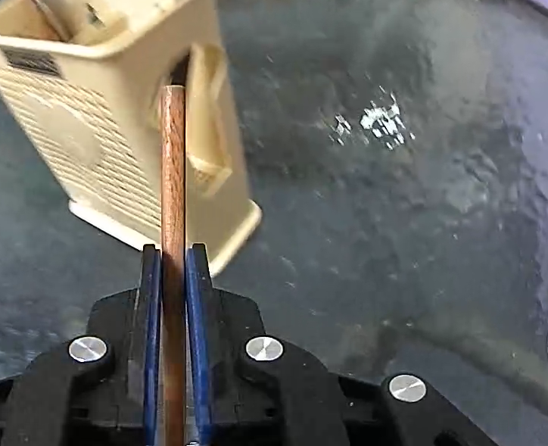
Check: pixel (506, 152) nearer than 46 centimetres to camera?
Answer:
yes
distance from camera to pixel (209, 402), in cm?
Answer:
7.7 centimetres from the camera.
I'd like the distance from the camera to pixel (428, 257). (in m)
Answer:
It's roughly 0.261 metres from the lens.
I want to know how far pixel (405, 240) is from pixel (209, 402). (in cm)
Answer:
I get 21.5 centimetres.
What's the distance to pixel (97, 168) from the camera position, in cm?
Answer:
Roughly 23.9 centimetres from the viewpoint.
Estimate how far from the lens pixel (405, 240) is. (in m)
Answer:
0.272 metres, roughly.
